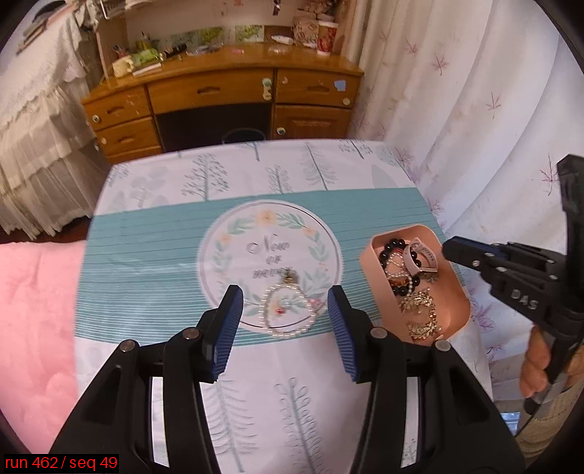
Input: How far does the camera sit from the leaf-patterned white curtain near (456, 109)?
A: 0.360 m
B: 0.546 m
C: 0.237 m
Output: A
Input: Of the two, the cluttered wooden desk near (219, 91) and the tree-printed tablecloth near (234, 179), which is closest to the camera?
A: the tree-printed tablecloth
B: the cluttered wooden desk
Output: A
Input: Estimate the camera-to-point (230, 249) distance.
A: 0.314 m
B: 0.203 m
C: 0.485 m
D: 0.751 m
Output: A
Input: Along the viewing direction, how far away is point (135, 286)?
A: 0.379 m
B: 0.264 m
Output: B
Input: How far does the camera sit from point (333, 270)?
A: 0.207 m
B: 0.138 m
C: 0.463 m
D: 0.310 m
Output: D
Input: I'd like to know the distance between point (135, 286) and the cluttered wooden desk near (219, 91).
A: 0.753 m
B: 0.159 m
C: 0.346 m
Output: A
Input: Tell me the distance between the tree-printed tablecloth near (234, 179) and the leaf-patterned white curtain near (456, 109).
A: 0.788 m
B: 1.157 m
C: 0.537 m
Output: C
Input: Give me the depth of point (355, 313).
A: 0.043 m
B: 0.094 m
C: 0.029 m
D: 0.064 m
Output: B
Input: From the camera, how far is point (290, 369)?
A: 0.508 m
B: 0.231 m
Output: B
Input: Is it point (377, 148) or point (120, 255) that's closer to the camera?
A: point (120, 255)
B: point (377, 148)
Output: A
